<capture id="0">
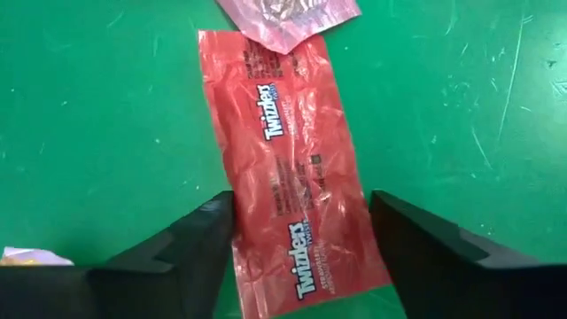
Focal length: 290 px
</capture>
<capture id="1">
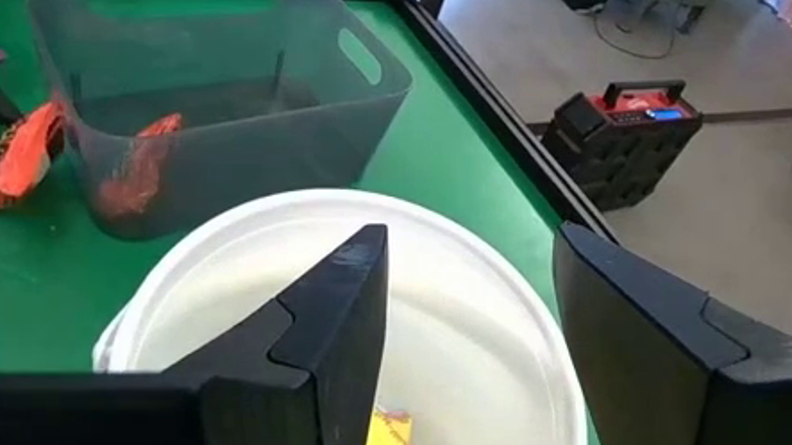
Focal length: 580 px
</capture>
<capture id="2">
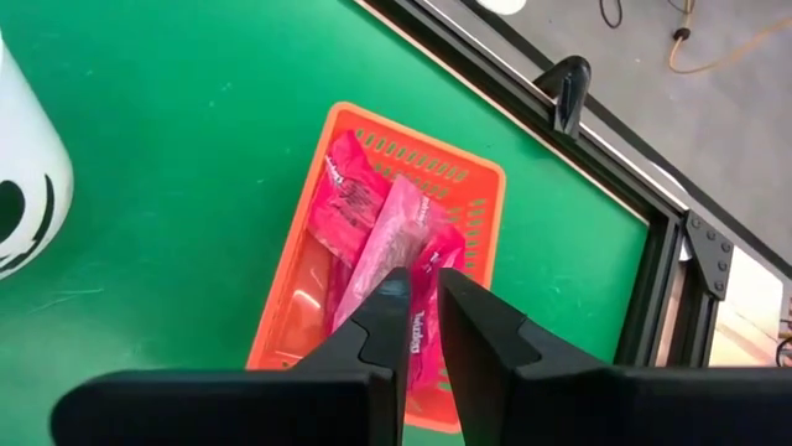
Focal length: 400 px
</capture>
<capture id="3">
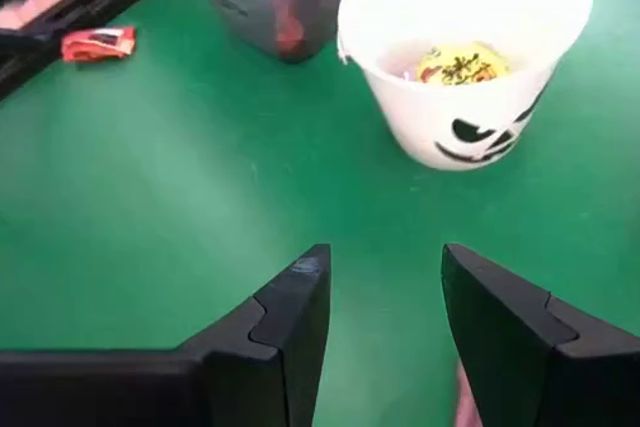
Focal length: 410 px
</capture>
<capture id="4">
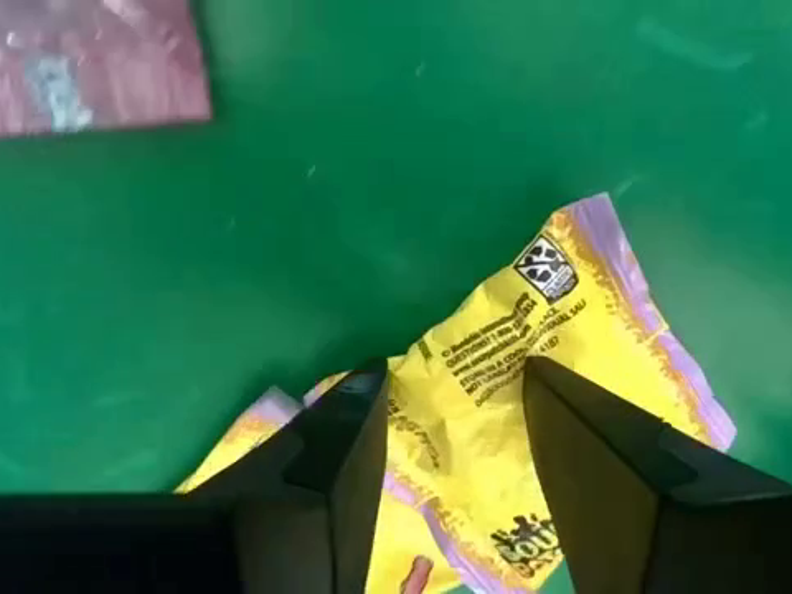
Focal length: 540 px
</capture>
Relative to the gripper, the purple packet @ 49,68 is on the left.
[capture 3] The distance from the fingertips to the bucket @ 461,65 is 245 mm.
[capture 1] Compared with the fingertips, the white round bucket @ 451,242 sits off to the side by 3 mm left.
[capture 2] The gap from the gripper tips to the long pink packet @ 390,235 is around 144 mm.
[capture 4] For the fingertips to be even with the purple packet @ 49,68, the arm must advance 6 mm.
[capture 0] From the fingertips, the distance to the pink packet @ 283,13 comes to 78 mm.
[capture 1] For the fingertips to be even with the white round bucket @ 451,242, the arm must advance 115 mm.
